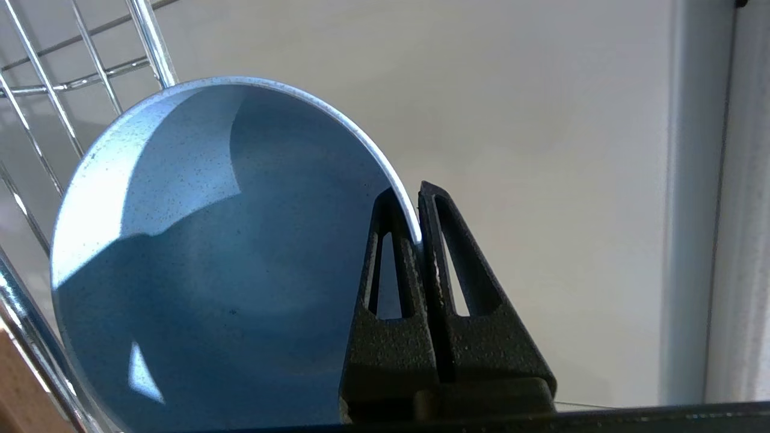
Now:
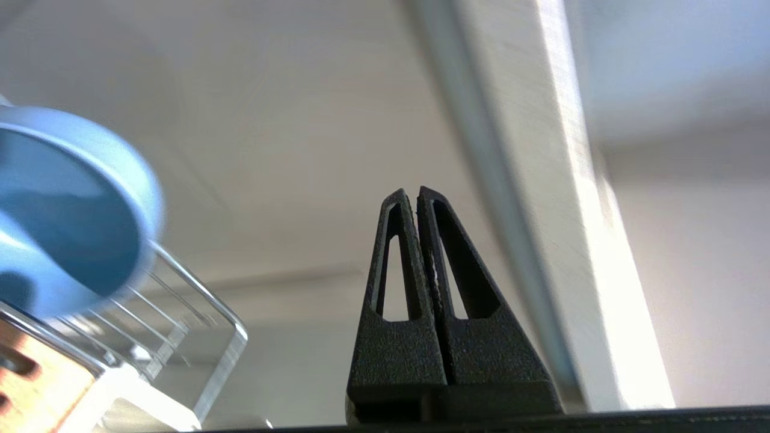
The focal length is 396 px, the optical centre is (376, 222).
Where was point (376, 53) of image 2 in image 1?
[621, 157]
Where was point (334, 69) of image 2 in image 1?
[553, 162]
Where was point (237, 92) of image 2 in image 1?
[410, 159]
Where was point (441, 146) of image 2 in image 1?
[648, 285]
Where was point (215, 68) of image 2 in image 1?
[399, 126]
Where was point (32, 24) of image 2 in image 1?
[209, 33]
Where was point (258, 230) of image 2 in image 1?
hidden
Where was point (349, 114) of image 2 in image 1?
[542, 218]
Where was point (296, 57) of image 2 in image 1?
[511, 137]
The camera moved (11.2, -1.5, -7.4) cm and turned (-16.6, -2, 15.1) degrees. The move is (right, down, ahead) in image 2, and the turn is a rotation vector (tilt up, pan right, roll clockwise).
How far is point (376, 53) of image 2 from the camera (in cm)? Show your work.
Same point in image 1: (621, 157)
Lens distortion: small
With the camera's turn undone = (621, 157) rotated by (16.6, 2, -15.1) degrees = (627, -49)
Shift in x = 627 - 376 = 251 px
Pixels from centre = 627 - 376 = 251 px
Depth = (focal length · move right - pixels from centre · move ahead) / shift = (396 · 11.2 - 251 · (-7.4)) / 251 = (4435.2 - (-1857.4)) / 251 = 6292.6 / 251 = 25.1 cm
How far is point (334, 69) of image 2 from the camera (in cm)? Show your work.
Same point in image 1: (553, 162)
Lens distortion: small
With the camera's turn undone = (553, 162) rotated by (16.6, 2, -15.1) degrees = (550, -20)
Shift in x = 550 - 334 = 216 px
Pixels from centre = 550 - 376 = 174 px
Depth = (focal length · move right - pixels from centre · move ahead) / shift = (396 · 11.2 - 174 · (-7.4)) / 216 = (4435.2 - (-1287.6)) / 216 = 5722.8 / 216 = 26.5 cm
